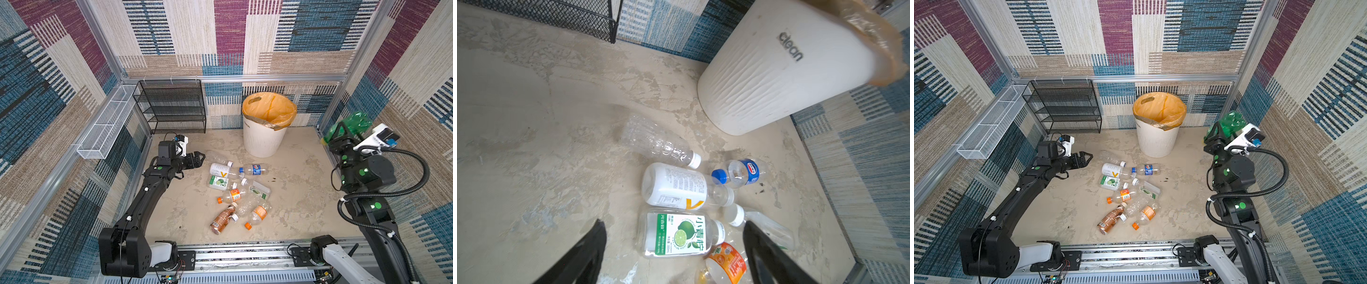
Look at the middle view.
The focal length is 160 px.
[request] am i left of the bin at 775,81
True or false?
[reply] true
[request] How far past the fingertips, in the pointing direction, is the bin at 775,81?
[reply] 9.7 inches
